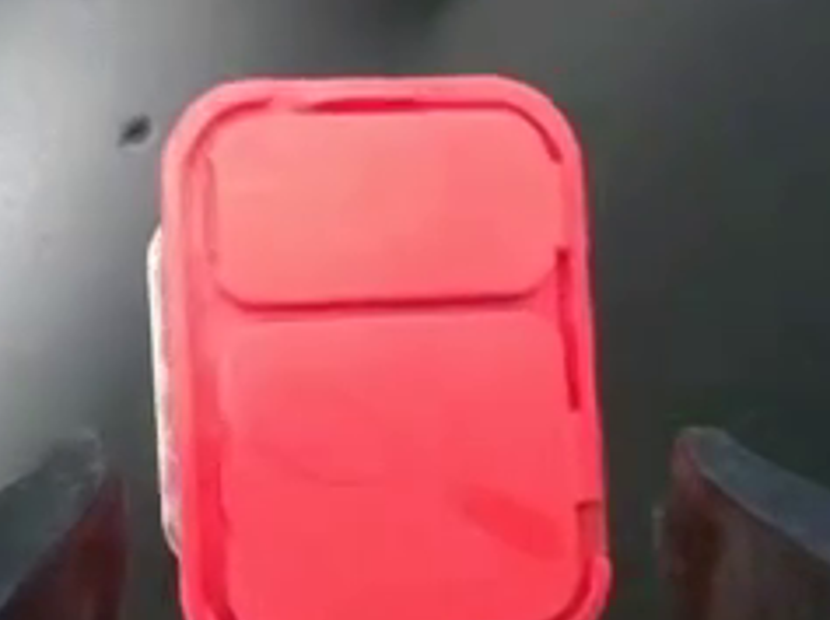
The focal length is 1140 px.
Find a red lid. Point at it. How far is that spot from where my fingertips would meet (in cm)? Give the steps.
Where the fingertips would meet: at (388, 494), depth: about 11.0 cm
Red lid: at (369, 288), depth: about 12.3 cm
Forward = object depth - fingertip depth = 12.3 - 11.0 = 1.3 cm
Right of the fingertips: about -0.1 cm
Down from the fingertips: about -2.0 cm
Distance = sqrt(forward^2 + right^2 + down^2) = sqrt(1.3^2 + (-0.1)^2 + (-2.0)^2) = 2.4 cm
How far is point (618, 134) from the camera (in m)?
0.22
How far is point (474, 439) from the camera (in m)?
0.12
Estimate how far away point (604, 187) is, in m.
0.22
